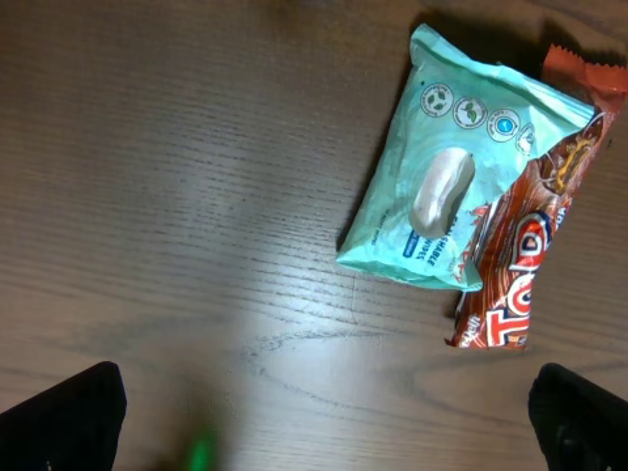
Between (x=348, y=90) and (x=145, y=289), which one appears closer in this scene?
(x=348, y=90)

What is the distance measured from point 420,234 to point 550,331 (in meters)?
0.149

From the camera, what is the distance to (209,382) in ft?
0.986

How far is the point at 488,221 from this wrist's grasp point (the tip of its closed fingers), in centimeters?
14.3

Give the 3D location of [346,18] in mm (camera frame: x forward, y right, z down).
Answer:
(193, 15, -99)

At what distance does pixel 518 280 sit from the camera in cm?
22.1

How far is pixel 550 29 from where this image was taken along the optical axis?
0.194 m

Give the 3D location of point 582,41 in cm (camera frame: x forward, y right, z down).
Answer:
(19.7, 12.8, -9.2)

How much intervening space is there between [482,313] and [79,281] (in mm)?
240

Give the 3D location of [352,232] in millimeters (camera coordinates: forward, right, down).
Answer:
(229, 21, -2)

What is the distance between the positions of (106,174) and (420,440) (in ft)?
0.968

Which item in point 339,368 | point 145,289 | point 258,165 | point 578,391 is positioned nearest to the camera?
point 578,391

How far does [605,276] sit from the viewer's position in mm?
260

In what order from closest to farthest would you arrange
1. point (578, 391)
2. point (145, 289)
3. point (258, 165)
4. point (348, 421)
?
1. point (578, 391)
2. point (258, 165)
3. point (145, 289)
4. point (348, 421)

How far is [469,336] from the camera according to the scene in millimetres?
249

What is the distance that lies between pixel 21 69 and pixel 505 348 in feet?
1.061

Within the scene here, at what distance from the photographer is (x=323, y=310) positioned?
0.271 metres

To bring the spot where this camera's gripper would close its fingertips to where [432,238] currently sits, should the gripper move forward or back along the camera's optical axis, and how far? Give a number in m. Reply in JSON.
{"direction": "forward", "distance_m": 0.106}

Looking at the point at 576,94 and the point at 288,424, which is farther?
the point at 288,424

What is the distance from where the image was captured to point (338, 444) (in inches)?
13.15

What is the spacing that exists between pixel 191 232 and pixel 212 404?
143 millimetres

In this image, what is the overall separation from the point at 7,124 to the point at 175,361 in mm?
171

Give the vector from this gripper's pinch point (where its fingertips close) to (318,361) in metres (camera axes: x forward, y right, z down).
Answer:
(0.197, 0.001, 0.053)

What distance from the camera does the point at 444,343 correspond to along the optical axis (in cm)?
28.5

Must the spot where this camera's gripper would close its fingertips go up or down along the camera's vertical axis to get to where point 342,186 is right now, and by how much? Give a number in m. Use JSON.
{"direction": "up", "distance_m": 0.061}

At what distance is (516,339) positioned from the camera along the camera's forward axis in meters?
0.248

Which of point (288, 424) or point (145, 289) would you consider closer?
point (145, 289)
